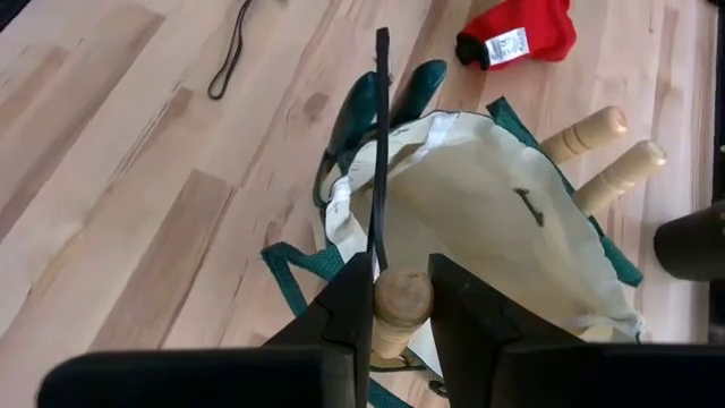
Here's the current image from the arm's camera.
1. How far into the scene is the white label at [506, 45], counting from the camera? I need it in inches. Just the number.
14.2
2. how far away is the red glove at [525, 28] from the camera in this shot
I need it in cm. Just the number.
36.4
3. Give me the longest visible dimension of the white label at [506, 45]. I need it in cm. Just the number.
3.9
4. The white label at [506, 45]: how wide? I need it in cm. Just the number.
2.7
